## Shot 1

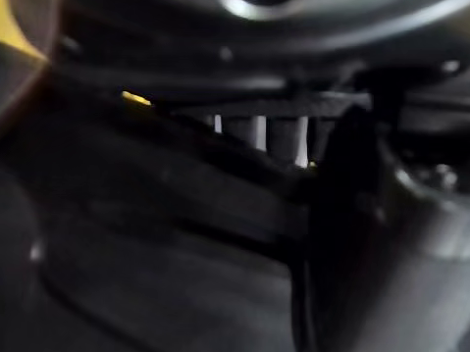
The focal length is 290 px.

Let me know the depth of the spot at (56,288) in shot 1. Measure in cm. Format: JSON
{"value_cm": 8.5}

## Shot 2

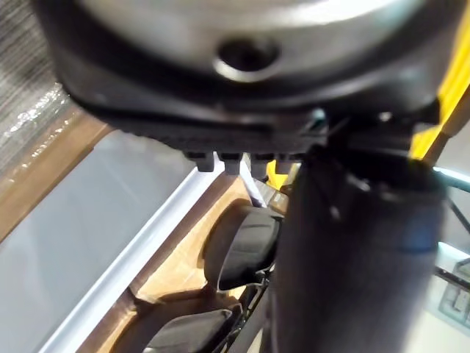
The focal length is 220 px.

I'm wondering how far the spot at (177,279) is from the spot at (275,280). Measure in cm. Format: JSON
{"value_cm": 31.1}

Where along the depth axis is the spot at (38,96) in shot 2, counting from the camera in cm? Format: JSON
{"value_cm": 51.0}

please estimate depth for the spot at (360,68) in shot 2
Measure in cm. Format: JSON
{"value_cm": 4.3}

